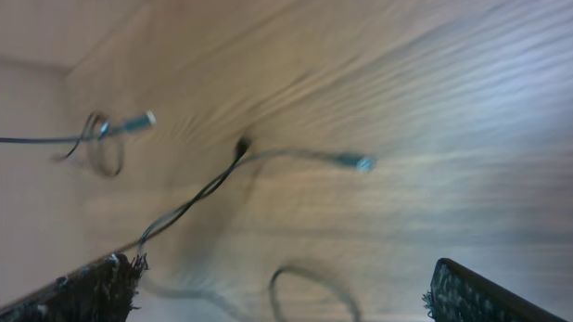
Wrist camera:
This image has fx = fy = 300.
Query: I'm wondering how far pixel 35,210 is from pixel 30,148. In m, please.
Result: About 0.169 metres
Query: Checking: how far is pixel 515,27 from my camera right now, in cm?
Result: About 24.4 centimetres
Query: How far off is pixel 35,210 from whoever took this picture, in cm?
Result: About 81.4 centimetres
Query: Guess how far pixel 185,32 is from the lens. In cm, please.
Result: About 51.7 centimetres
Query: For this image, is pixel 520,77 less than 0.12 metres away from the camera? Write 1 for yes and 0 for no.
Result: 0
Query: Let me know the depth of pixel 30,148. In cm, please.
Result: About 82.1 centimetres
